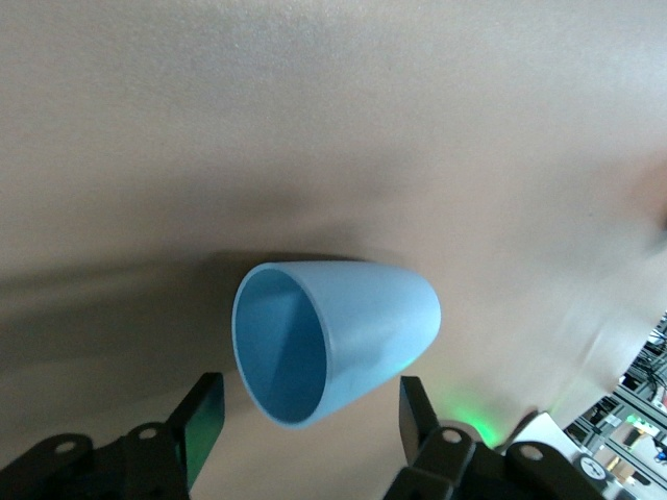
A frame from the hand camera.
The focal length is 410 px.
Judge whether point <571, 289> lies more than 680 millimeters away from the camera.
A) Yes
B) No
B) No
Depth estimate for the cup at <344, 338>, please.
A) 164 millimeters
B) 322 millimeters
A) 164 millimeters
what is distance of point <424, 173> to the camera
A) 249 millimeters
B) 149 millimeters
A) 249 millimeters
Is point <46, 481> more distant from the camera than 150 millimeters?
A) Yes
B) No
B) No
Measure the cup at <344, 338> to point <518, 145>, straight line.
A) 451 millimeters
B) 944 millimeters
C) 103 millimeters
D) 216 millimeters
D) 216 millimeters
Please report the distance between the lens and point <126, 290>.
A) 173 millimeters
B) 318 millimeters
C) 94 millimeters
A) 173 millimeters
